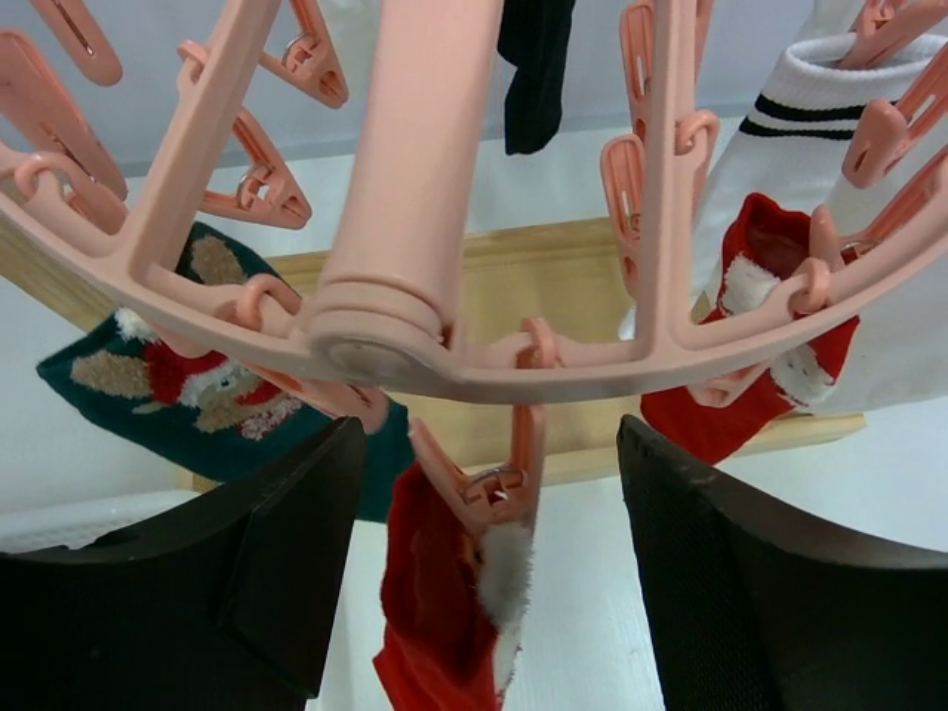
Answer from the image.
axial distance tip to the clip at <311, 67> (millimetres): 136
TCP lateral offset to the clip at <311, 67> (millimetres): left by 65
